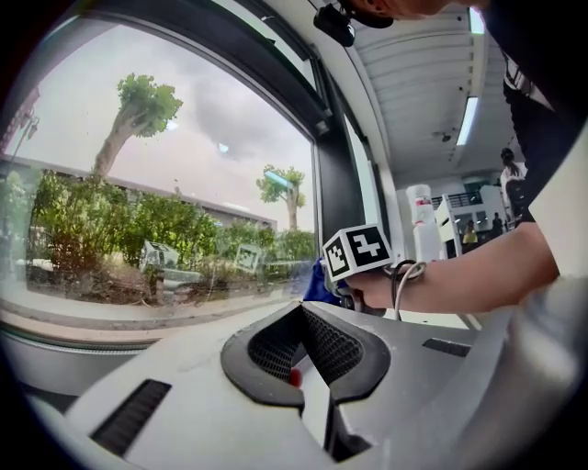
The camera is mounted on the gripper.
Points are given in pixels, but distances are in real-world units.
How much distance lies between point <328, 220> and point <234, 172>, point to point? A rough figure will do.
12 in
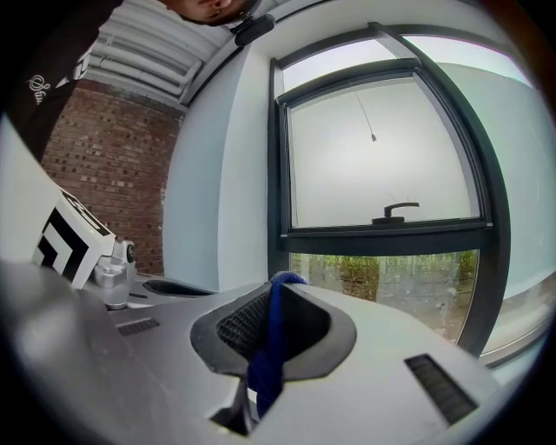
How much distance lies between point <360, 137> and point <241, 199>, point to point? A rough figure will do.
22 in
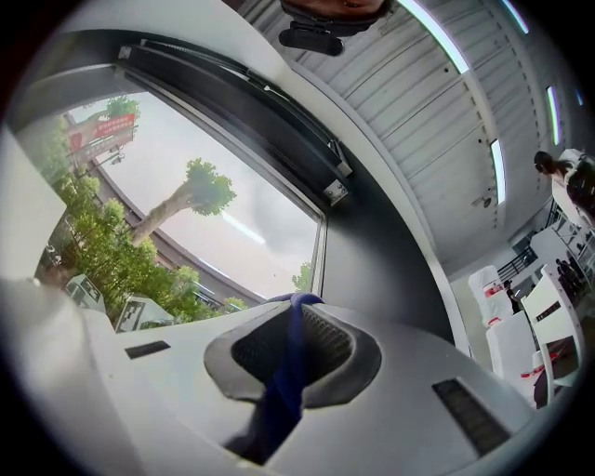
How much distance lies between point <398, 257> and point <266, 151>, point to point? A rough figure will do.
11 in
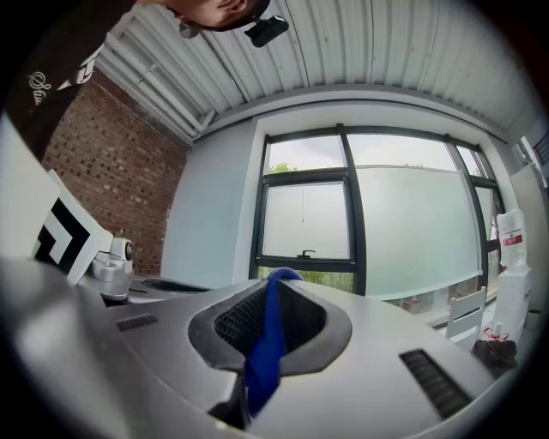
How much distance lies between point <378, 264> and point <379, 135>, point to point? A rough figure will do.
57 in
